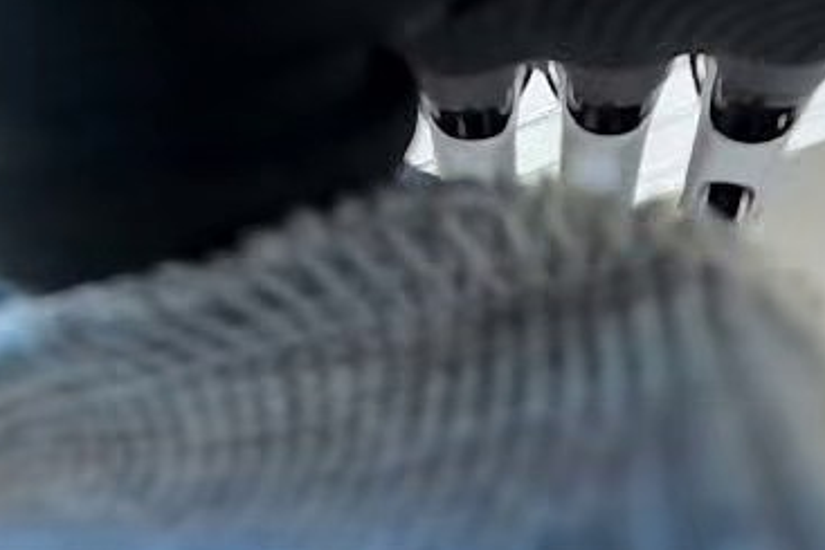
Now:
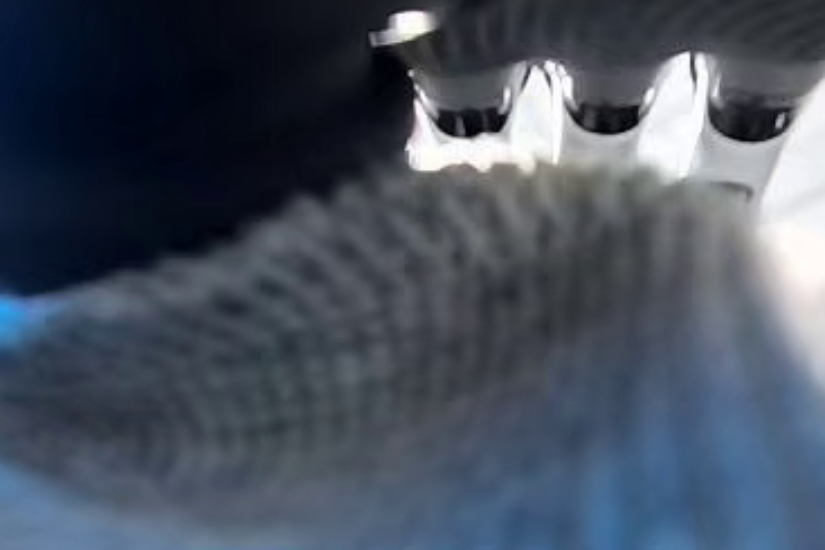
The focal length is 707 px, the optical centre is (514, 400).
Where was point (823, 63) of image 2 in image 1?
on the gripper
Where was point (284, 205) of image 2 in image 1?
on the gripper
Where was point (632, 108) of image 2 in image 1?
on the gripper
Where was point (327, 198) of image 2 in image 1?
on the gripper
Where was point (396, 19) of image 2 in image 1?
on the gripper
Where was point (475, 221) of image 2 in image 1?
moved
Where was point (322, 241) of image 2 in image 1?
moved
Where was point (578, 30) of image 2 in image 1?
on the gripper
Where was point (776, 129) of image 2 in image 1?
on the gripper
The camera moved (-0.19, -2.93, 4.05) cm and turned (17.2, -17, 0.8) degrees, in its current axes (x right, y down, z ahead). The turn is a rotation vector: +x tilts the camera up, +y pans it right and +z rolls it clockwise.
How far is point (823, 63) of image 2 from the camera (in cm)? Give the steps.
Same point in image 1: it moves with the camera, so can't triangulate
Depth by eye: about 8.5 cm
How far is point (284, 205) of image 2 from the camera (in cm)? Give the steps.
Same point in image 1: it moves with the camera, so can't triangulate
Depth by eye: about 7.4 cm
